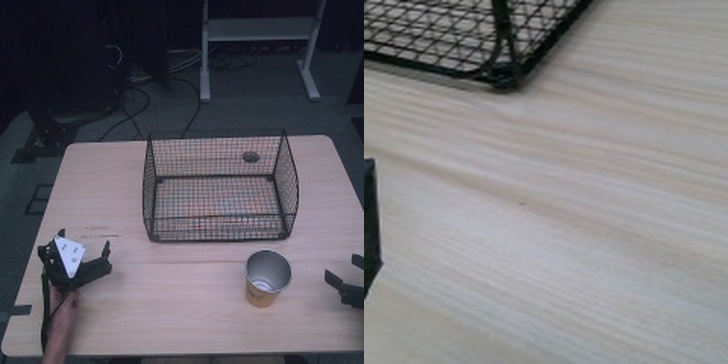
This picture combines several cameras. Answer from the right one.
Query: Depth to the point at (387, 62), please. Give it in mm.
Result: approximately 243 millimeters
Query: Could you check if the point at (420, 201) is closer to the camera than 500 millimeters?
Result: yes
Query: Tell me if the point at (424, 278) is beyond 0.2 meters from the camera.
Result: no
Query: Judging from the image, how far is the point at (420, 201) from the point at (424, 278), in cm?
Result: approximately 3.5 centimeters
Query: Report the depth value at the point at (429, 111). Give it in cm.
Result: approximately 22.1 centimeters
